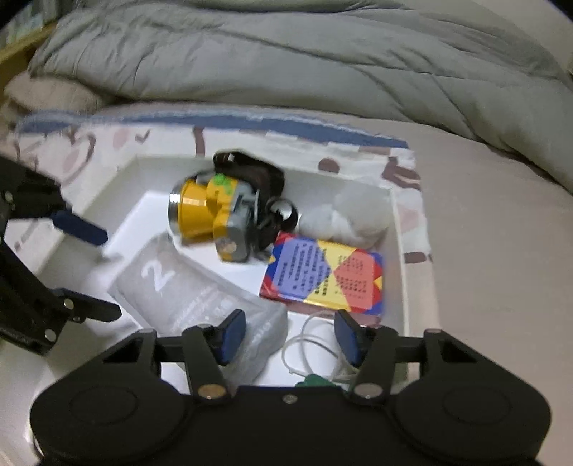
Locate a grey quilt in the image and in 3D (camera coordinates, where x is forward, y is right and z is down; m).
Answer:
(287, 54), at (0.402, -0.010, -0.361)

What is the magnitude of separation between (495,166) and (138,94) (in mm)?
765

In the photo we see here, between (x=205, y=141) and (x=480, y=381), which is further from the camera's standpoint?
(x=205, y=141)

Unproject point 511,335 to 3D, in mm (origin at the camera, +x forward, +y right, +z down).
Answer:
(189, 221, 88)

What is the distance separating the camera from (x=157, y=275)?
0.184 metres

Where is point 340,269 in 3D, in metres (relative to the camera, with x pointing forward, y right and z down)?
(0.199, 0.036, 0.017)

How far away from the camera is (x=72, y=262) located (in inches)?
7.10

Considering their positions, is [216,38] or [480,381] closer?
[480,381]

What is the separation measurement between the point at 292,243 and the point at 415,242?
0.358 ft

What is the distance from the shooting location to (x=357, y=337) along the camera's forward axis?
0.096 metres

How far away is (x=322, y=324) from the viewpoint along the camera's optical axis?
188mm

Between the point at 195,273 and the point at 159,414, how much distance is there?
0.155 m

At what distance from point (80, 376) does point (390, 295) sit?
178 millimetres

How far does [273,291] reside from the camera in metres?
0.184

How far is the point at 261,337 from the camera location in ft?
0.520

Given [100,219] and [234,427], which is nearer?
[234,427]

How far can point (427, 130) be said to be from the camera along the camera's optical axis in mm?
424

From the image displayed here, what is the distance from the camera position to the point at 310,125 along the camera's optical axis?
0.364m
